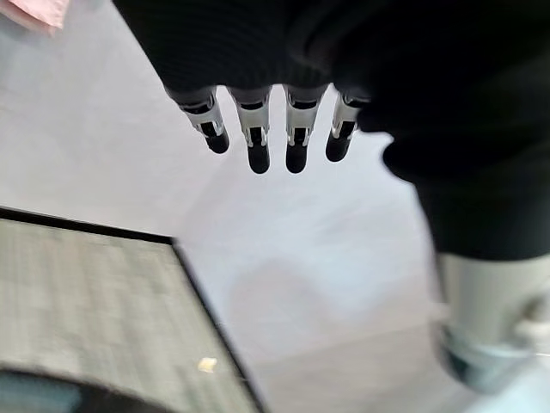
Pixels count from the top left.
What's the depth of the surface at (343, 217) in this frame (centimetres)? 83.4 centimetres.
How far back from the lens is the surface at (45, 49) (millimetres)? 665 millimetres.
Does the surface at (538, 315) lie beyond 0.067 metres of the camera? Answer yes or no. Yes.
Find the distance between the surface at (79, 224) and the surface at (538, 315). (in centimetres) 123.2 centimetres.
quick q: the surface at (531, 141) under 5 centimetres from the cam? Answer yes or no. No.
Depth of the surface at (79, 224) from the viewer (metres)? 0.999 metres.
